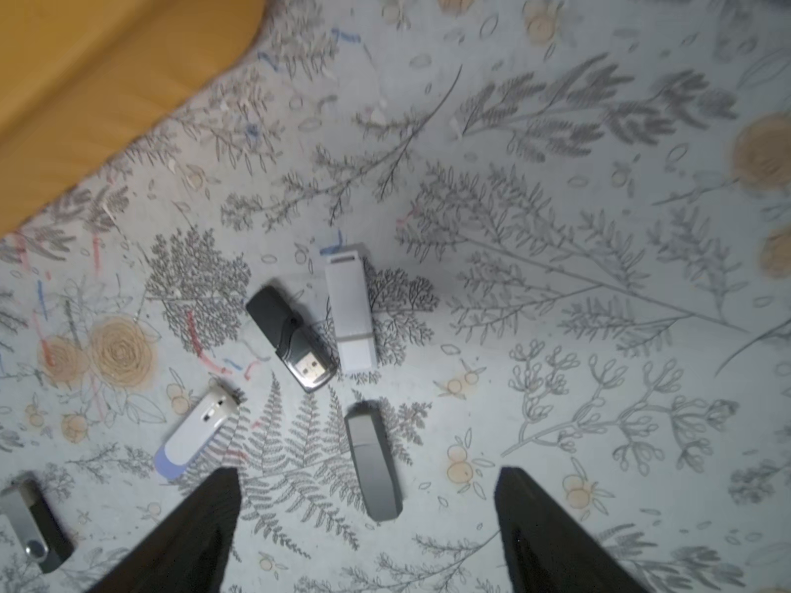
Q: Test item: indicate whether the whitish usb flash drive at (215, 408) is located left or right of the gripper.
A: left
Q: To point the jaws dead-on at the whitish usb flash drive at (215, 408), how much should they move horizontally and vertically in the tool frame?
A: 8.2 cm left and 4.1 cm down
